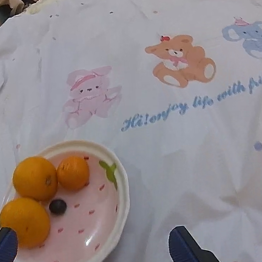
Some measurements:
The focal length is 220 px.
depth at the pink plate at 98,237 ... 22.0 centimeters
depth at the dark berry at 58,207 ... 25.3 centimeters
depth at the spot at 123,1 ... 57.4 centimeters
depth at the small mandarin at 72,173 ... 25.9 centimeters
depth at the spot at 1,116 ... 40.4 centimeters
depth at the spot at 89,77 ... 39.9 centimeters
